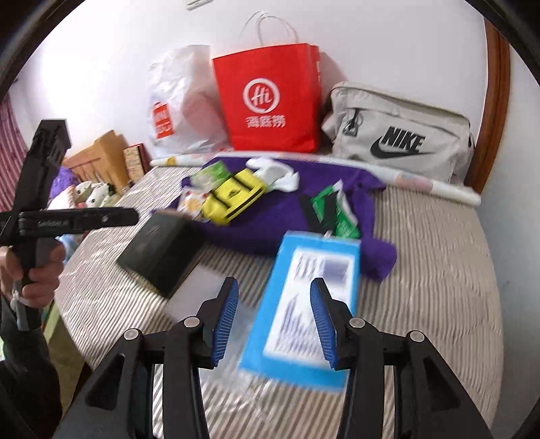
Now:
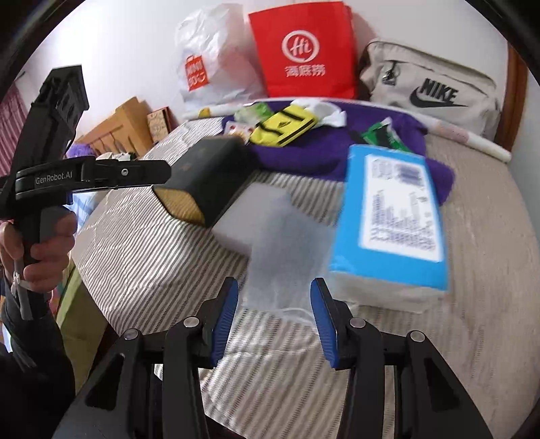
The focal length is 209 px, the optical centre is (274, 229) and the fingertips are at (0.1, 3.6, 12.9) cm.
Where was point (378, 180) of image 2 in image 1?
[298, 281]
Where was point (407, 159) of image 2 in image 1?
[339, 249]
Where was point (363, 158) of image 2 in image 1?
[291, 253]
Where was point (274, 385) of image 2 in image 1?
[215, 430]
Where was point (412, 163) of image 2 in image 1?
[343, 254]
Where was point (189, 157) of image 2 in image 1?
[144, 237]
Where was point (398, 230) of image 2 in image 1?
[304, 337]
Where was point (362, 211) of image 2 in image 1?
[275, 317]
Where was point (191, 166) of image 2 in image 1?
[144, 248]
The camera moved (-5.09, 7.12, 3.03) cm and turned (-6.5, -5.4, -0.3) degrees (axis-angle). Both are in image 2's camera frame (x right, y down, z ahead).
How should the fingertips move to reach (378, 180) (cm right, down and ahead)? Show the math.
In image 1: (298, 281)
Lens distortion: too large to triangulate
Depth ≈ 16.4 cm
Right of the camera ≈ 9.2 cm
Down from the camera ≈ -4.3 cm
From the fingertips = (right, down, depth) - fingertips = (9.2, -4.3, 16.4) - (0.1, 3.6, 12.9) = (9.1, -7.9, 3.5) cm
Between the fingers? no
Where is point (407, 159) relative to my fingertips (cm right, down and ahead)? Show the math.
In image 1: (339, 249)
Lens distortion: too large to triangulate
Depth ≈ 17.7 cm
Right of the camera ≈ 14.0 cm
Down from the camera ≈ -7.3 cm
From the fingertips = (right, down, depth) - fingertips = (14.0, -7.3, 17.7) - (0.1, 3.6, 12.9) = (13.9, -10.9, 4.8) cm
Between the fingers? no
